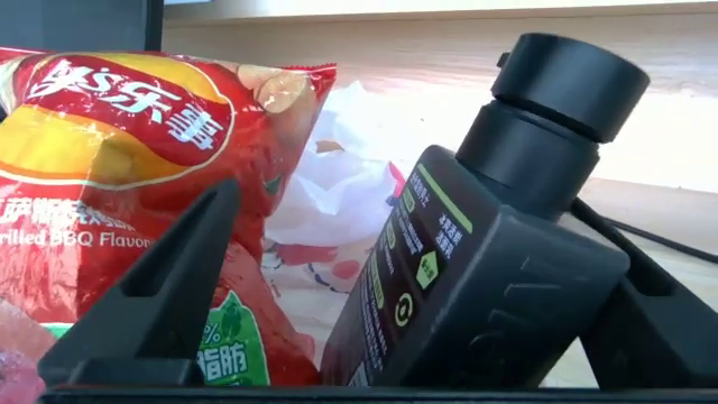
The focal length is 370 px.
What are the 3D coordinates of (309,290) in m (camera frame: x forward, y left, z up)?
(0.208, 0.028, -0.051)

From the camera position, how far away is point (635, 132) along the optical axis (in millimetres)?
353

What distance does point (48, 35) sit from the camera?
0.330 meters

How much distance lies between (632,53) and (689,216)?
153 millimetres

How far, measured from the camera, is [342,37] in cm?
43.8

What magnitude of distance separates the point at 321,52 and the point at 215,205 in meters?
0.406

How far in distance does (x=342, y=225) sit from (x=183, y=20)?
37.1 centimetres

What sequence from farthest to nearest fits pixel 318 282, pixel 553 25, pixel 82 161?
pixel 553 25
pixel 318 282
pixel 82 161

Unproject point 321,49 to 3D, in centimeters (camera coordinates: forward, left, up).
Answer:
(45.7, 4.6, 18.9)

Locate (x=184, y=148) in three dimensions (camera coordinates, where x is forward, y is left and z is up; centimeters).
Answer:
(12.2, 5.8, 1.8)

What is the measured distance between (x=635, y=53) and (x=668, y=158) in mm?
106

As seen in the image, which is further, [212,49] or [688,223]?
[212,49]

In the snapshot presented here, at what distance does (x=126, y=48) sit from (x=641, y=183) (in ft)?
1.581

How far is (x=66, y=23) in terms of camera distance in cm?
31.5

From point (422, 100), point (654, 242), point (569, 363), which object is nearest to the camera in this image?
point (569, 363)

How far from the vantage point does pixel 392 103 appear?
1.469ft

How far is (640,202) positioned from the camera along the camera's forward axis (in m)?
0.337

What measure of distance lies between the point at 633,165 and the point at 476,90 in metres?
0.173

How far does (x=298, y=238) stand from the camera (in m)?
0.236

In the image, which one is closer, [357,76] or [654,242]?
[654,242]

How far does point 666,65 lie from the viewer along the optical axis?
0.324 metres

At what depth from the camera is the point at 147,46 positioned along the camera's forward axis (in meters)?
0.276
